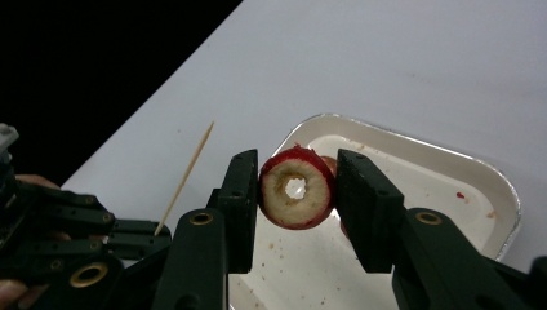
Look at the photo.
depth reading for the red fruit seen at x=297, y=189:
21.3 cm
the spot at pixel x=182, y=82 camera depth:
44.9 cm
range to the spot at pixel x=272, y=207:
8.6 cm
the spot at pixel x=520, y=35 range from camera:
19.7 cm
distance from the red fruit seen at x=297, y=189 to the spot at pixel x=72, y=195:
16.9 cm
the spot at pixel x=475, y=111 camera depth:
18.3 cm
depth reading for the spot at pixel x=72, y=195:
20.9 cm
camera-nearest of the spot at pixel x=432, y=178 and the spot at pixel x=274, y=118:
The spot at pixel x=432, y=178
